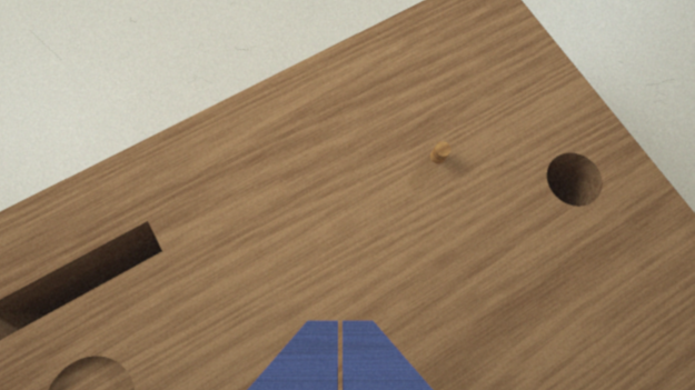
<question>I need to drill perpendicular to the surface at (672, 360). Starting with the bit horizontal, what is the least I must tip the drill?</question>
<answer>~90 degrees</answer>
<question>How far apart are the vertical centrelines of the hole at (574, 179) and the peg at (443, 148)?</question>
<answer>~4.4 centimeters</answer>
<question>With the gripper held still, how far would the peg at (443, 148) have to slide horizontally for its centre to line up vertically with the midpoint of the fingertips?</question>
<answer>~6.4 centimeters</answer>
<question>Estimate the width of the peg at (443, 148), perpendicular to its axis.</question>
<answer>~0.5 centimeters</answer>
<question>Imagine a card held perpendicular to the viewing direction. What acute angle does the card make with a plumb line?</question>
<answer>~75 degrees</answer>
